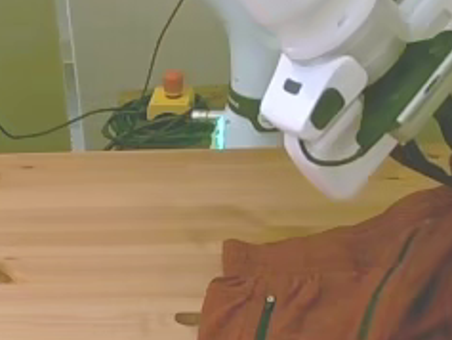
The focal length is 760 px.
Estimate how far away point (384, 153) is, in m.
0.619
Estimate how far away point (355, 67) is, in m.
0.551
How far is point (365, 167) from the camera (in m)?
0.616
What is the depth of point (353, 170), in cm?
61.3
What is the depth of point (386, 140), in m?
0.615
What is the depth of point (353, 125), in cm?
58.3
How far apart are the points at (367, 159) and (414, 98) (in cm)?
6.2
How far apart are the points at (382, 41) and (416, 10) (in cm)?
7.0
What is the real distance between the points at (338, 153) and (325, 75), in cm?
7.0
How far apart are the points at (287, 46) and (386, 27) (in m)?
0.071
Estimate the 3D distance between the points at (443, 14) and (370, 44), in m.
0.092
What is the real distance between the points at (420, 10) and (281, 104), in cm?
12.8
